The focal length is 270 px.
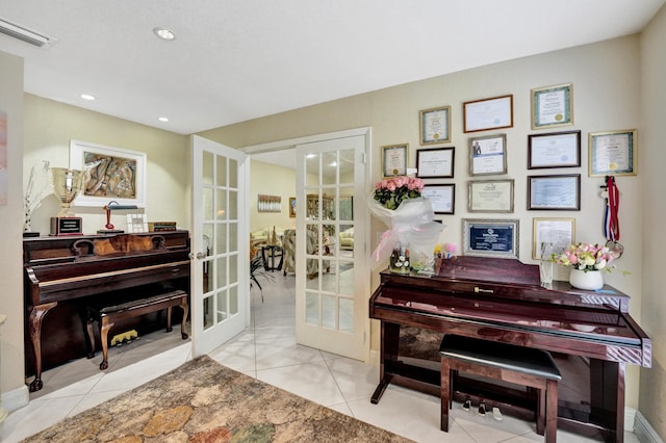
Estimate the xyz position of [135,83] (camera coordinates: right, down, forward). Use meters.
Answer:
(-1.68, -1.17, 2.29)

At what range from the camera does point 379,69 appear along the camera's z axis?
2068 millimetres

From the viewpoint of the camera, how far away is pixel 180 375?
225cm

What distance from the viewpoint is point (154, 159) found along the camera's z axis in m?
3.42

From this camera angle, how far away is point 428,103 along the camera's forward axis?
2.22m

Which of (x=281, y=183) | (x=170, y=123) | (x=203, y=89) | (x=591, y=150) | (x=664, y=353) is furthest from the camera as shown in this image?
(x=281, y=183)

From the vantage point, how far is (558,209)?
1812mm

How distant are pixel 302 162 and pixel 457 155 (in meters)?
1.47

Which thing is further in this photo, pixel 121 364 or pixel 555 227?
pixel 121 364

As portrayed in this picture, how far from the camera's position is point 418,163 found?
2.24 m

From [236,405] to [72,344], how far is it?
70.4 inches

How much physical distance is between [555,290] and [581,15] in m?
1.57

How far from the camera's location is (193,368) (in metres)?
2.36

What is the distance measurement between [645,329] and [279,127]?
128 inches

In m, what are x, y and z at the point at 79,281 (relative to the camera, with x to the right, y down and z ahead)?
(-2.09, 0.49, 2.22)

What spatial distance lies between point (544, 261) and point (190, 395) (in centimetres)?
267

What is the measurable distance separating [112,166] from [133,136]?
452 mm

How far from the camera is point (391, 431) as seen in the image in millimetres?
1677

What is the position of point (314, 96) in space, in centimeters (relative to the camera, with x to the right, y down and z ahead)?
(-17, -118, 253)

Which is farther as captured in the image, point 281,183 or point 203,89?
point 281,183

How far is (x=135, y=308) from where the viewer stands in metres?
2.50

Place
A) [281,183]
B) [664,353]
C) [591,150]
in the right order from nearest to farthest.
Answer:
[664,353]
[591,150]
[281,183]

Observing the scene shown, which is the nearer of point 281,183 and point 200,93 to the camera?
point 200,93
